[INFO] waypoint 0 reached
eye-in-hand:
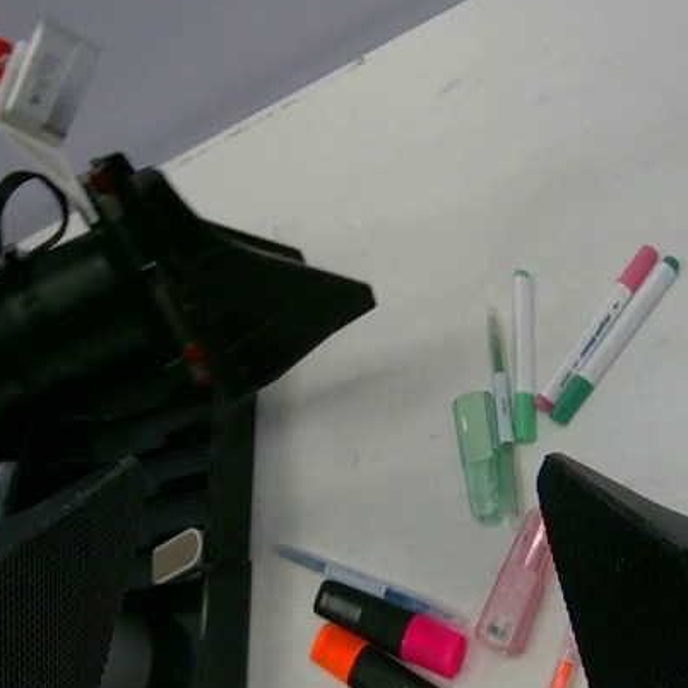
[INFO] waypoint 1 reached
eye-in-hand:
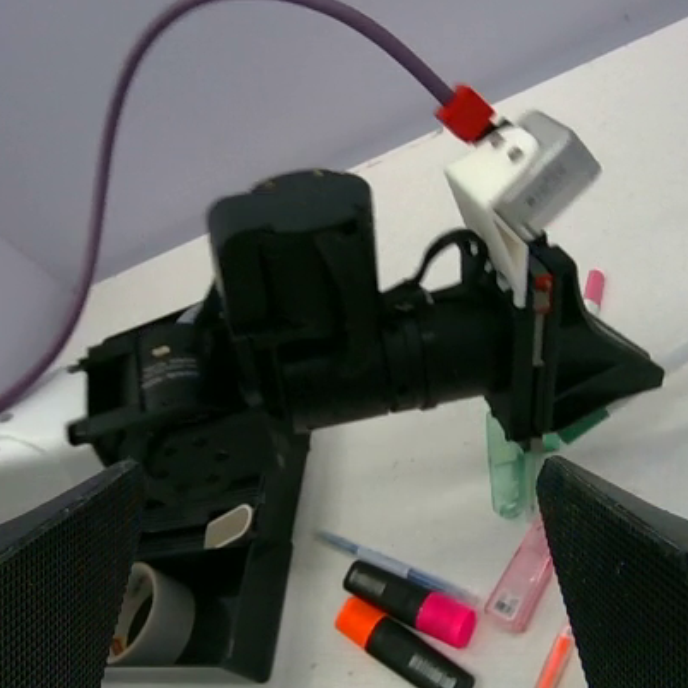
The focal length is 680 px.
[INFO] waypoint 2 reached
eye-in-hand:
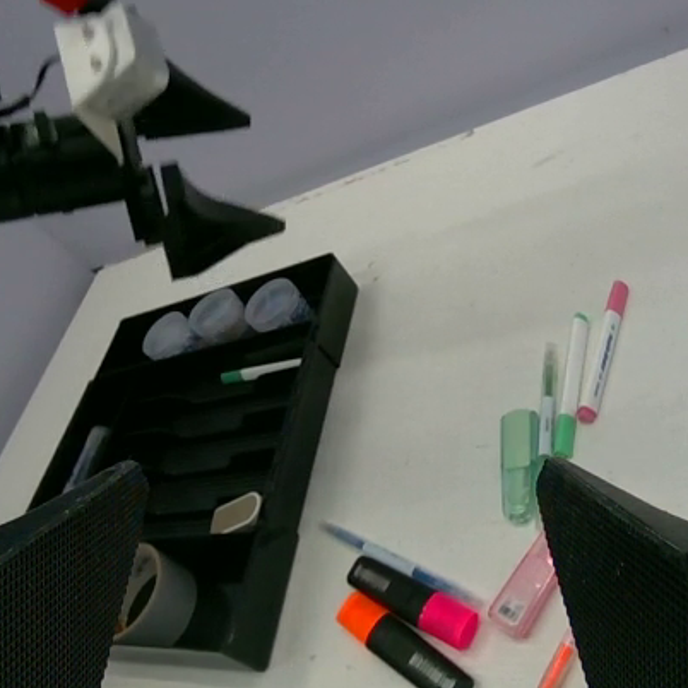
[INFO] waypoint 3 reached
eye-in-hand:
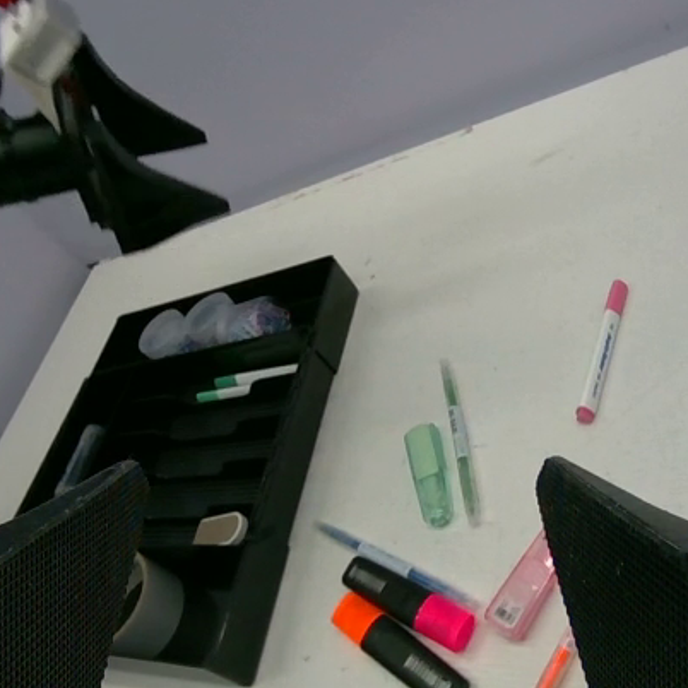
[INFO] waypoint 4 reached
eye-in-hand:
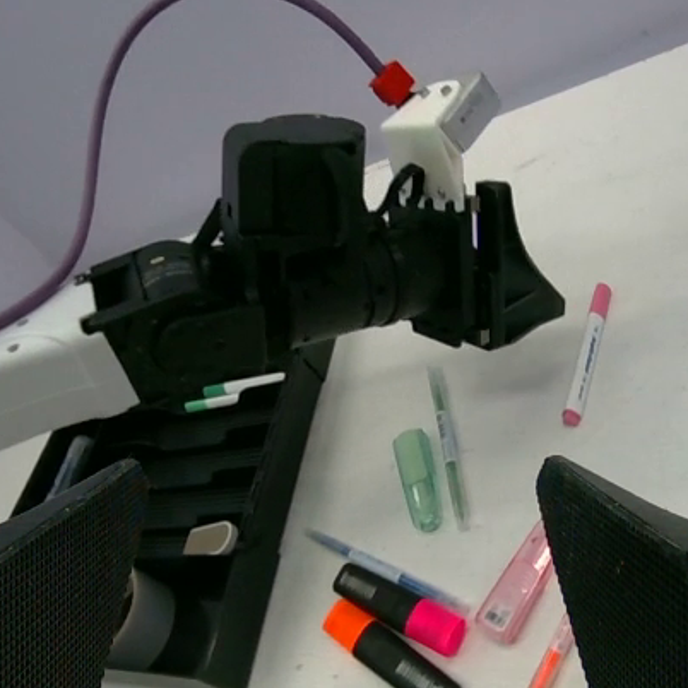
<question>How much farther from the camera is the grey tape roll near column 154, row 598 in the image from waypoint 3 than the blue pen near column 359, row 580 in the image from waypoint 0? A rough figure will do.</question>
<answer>0.10 m</answer>
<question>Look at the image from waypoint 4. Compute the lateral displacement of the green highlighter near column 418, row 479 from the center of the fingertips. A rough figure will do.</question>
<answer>0.05 m right</answer>
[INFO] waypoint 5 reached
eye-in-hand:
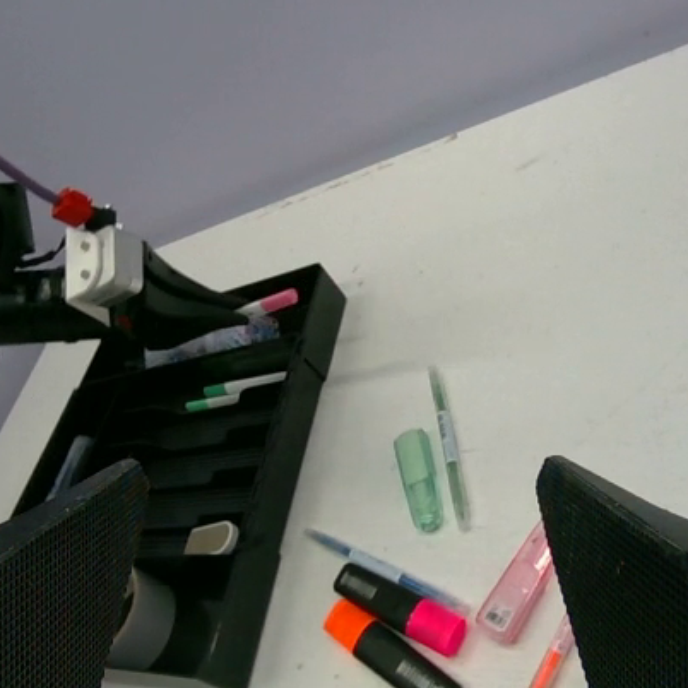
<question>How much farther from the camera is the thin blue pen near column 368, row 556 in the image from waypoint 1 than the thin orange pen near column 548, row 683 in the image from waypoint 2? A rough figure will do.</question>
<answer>0.11 m</answer>
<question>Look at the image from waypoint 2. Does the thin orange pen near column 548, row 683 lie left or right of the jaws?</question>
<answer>Right</answer>
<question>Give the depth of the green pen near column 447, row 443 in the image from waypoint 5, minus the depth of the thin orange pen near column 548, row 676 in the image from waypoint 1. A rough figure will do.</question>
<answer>0.13 m</answer>
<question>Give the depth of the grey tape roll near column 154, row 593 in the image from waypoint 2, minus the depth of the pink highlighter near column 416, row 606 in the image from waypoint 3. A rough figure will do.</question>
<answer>0.10 m</answer>
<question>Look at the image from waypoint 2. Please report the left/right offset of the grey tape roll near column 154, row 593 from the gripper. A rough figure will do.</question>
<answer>0.15 m left</answer>
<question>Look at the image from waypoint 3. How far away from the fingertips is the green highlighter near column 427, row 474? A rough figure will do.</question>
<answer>Around 0.36 m</answer>
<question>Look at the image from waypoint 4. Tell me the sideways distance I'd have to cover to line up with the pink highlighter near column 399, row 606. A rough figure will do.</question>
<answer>0.04 m right</answer>
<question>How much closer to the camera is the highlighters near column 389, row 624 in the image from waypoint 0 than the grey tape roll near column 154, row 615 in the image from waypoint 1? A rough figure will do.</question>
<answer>0.12 m</answer>
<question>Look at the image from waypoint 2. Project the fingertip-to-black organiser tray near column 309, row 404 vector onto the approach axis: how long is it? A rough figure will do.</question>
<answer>Around 0.27 m</answer>
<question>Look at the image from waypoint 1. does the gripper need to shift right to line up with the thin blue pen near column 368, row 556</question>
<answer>Yes</answer>
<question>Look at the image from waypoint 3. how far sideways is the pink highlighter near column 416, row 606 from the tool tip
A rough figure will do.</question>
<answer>0.05 m right</answer>
